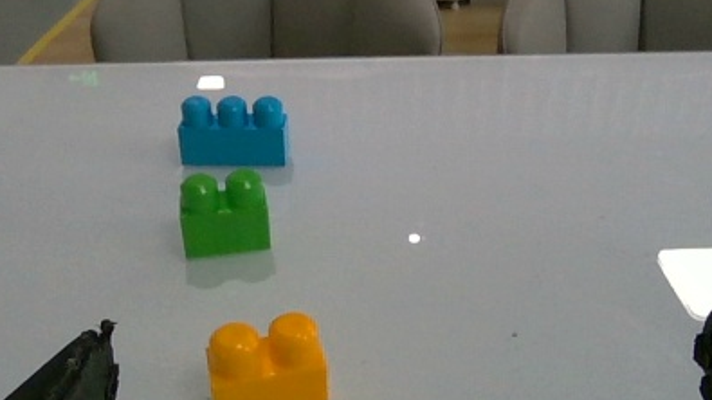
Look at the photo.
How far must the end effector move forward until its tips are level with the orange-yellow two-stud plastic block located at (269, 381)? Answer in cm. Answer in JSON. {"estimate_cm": 19.8}
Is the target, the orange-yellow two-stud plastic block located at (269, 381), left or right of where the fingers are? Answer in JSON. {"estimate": "left"}
